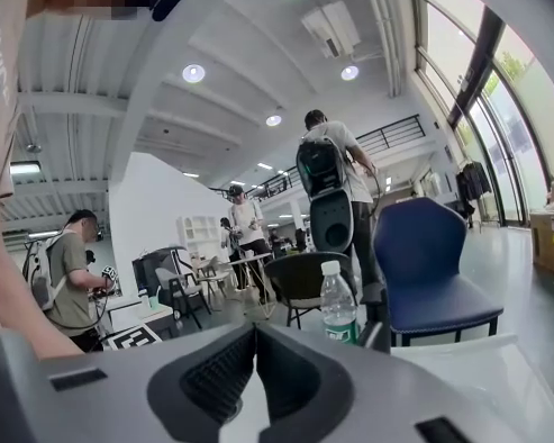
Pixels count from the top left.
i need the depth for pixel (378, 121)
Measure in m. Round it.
4.8m
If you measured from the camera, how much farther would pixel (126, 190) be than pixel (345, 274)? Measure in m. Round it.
1.5m
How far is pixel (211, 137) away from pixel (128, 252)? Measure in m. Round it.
5.6m
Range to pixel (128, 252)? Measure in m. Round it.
2.2m
